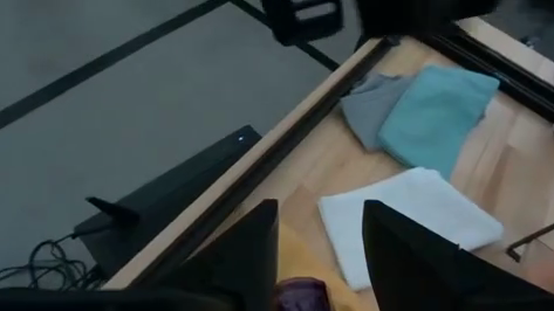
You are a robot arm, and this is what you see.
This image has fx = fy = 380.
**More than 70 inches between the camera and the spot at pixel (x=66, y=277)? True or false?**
false

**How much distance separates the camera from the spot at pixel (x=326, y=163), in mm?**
It's roughly 513 millimeters from the lens.

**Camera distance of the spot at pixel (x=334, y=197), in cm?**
Maybe 48.3 centimeters.

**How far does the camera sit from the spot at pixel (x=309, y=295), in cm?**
Approximately 34.7 centimeters.

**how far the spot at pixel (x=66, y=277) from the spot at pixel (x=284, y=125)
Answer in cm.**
Roughly 99.8 centimeters in a straight line.

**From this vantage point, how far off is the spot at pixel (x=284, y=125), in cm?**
It's roughly 52.2 centimeters from the lens.

